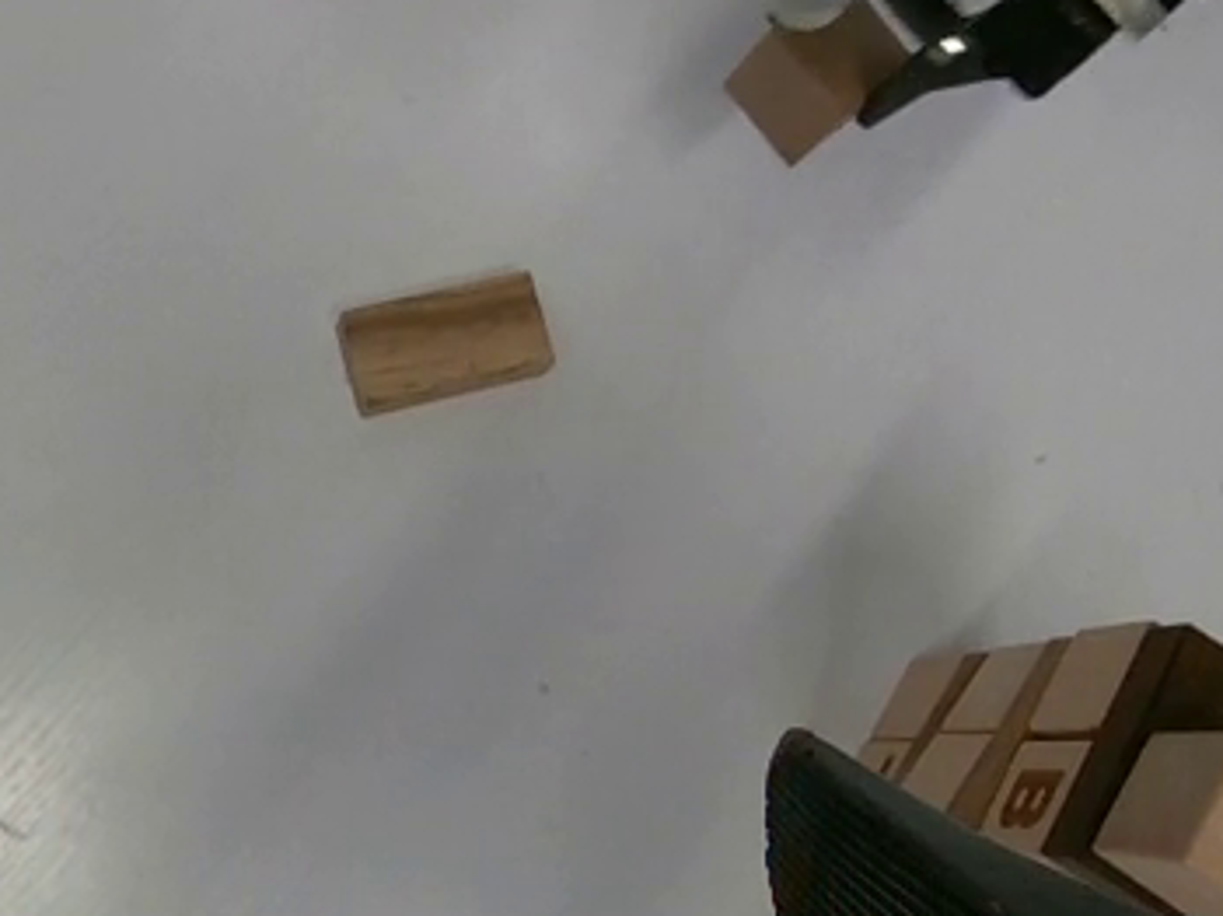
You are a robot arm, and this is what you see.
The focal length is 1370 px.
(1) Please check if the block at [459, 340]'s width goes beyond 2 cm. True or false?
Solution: true
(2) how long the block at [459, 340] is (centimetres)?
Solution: 6 cm
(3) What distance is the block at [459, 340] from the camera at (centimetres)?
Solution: 40 cm
